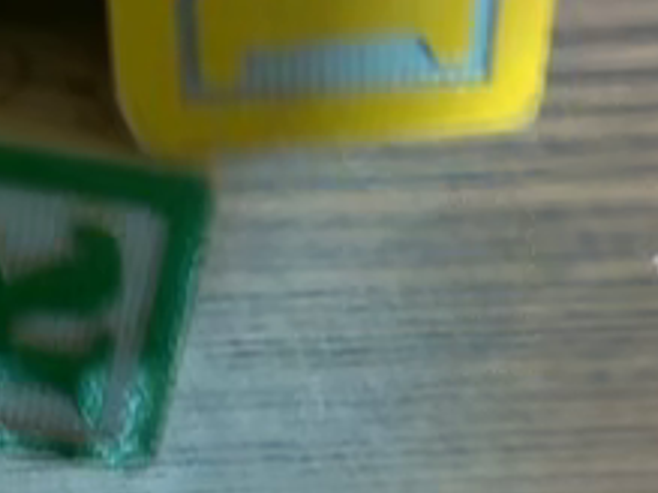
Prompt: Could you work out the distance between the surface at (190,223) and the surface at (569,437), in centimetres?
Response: 7.5 centimetres

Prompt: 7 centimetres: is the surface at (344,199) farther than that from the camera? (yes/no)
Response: yes

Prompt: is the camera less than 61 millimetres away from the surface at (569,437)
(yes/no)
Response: no

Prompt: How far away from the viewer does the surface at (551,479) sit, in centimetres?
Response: 13.6 centimetres

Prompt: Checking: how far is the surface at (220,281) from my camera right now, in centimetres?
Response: 11.3 centimetres

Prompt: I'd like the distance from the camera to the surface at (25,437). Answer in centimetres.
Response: 8.0 centimetres

